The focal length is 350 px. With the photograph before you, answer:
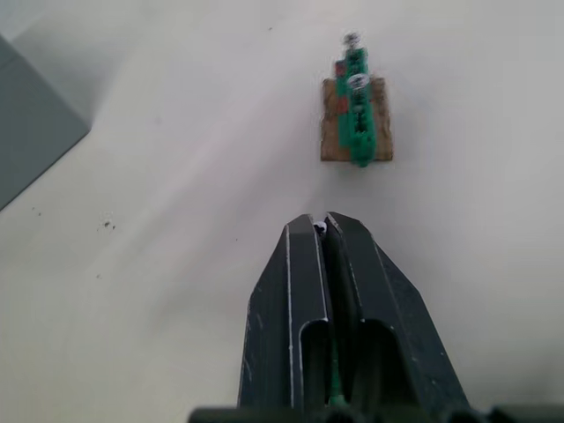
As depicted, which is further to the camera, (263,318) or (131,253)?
(131,253)

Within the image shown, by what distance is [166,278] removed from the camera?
117mm

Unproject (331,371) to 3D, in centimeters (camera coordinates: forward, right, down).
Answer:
(6.4, 0.9, 3.0)

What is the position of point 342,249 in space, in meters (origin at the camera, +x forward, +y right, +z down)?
(0.073, 0.013, 0.009)

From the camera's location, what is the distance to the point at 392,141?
4.99 inches

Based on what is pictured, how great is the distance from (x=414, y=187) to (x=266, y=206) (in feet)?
0.17

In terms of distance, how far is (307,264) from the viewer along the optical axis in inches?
2.79

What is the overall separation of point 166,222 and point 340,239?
75mm

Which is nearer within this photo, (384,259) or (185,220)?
(384,259)

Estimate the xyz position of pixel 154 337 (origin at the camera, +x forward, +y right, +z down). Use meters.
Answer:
(0.108, -0.040, 0.041)

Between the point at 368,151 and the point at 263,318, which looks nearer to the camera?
the point at 263,318

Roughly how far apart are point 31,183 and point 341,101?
0.14 metres

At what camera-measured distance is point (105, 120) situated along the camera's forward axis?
0.15 m

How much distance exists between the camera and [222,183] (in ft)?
0.43

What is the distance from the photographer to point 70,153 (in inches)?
5.91

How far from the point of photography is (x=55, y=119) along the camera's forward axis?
14.1 cm

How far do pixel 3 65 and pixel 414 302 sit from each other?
0.492ft

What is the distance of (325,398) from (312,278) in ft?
0.07

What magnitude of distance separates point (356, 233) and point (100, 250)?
0.317 ft

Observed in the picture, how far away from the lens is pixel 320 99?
14.0cm

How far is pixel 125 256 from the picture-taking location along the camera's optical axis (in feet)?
0.40
